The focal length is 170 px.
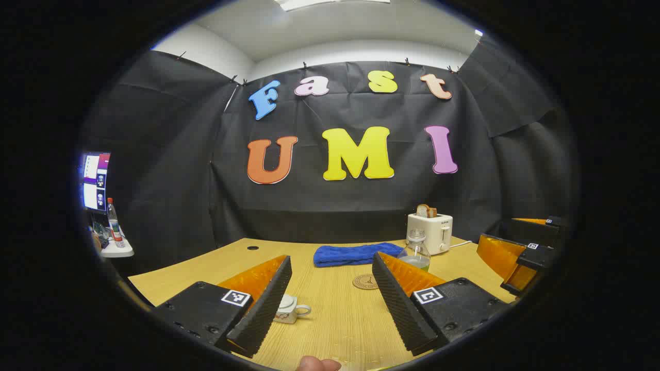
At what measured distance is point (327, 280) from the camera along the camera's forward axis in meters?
0.394

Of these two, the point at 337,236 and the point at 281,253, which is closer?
the point at 281,253

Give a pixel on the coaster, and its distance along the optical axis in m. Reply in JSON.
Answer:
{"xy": [366, 282], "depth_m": 0.365}

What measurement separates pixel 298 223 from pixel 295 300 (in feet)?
1.757

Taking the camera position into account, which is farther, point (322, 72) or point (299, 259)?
point (322, 72)

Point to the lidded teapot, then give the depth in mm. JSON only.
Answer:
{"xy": [289, 308], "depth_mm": 206}

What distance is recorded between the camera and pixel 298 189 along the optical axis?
79.1 cm

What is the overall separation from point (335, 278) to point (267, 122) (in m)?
0.992

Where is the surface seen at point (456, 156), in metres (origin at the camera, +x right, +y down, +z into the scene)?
(0.674, -0.198, 0.668)

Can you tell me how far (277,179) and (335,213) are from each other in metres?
0.357

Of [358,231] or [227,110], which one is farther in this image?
[227,110]

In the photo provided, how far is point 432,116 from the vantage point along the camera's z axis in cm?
71.8

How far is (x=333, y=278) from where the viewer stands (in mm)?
405

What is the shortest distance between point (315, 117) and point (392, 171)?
0.537m

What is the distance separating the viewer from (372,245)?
0.580 meters

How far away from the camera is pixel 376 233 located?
716mm

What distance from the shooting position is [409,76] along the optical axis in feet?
2.558

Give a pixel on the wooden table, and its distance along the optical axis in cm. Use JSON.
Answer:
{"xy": [330, 309], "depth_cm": 25.5}

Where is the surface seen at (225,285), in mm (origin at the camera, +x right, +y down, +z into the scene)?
(-68, 71, 73)

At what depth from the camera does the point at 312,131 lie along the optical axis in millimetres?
836
